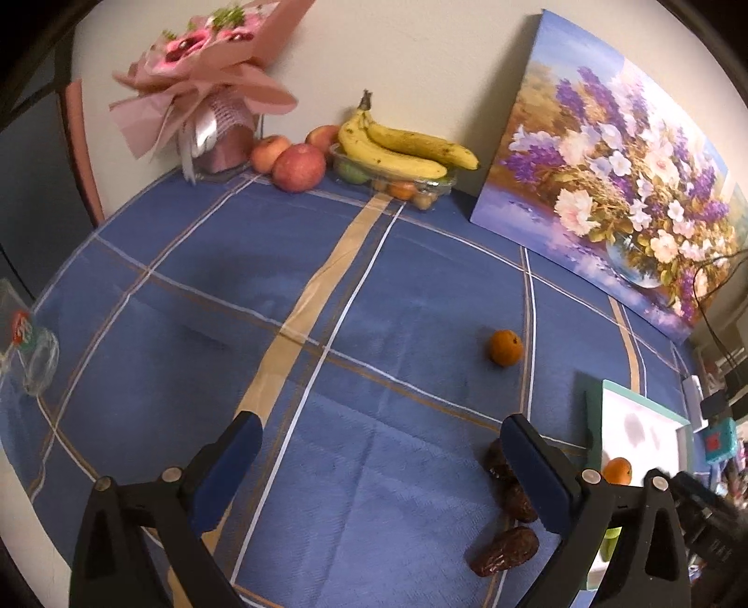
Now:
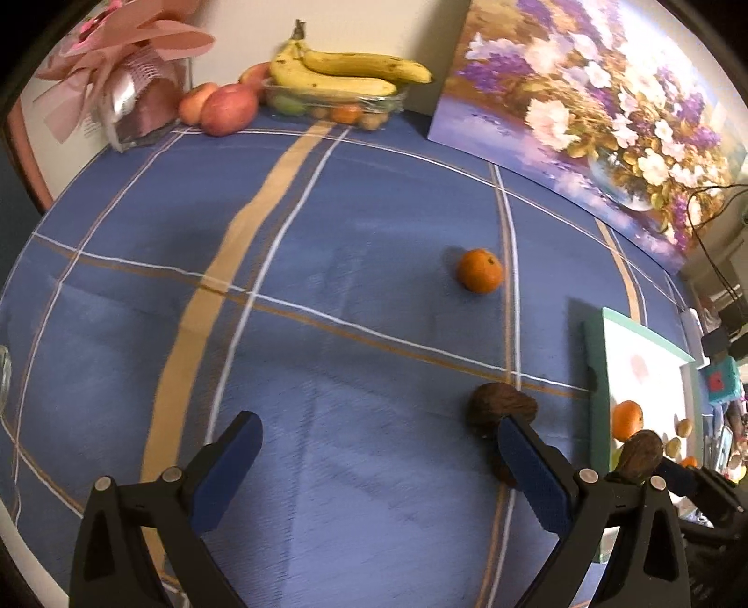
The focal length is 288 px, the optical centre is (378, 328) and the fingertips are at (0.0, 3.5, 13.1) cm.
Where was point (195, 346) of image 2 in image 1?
[273, 384]
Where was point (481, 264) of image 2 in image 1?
[507, 343]
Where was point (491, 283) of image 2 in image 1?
[513, 359]
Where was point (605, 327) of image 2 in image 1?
[603, 397]
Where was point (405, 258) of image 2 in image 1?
[448, 334]
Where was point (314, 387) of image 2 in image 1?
[372, 428]
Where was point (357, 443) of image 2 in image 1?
[401, 473]
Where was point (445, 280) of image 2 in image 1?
[478, 354]
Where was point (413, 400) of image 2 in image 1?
[446, 445]
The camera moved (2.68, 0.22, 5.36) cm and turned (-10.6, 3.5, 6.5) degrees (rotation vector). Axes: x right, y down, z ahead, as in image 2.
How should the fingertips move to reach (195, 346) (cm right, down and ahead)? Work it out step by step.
In image 1: (273, 384)
Lens distortion: too large to triangulate
Estimated depth ≈ 16.0 cm
Right of the camera ≈ -11.9 cm
Down from the camera ≈ 1.2 cm
Offset = (right, down, depth) - fingertips = (-11.9, 1.2, 16.0) - (0.0, 3.5, 13.1) = (-11.9, -2.3, 2.9) cm
Is that point where the fingertips would close? no
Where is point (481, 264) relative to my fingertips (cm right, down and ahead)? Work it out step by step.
In image 1: (507, 343)
Lens distortion: too large to triangulate
Estimated depth ≈ 20.0 cm
Right of the camera ≈ 7.7 cm
Down from the camera ≈ -4.8 cm
Offset = (right, down, depth) - fingertips = (7.7, -4.8, 20.0) - (0.0, 3.5, 13.1) = (7.7, -8.3, 6.9) cm
Is that point where the fingertips would close? no
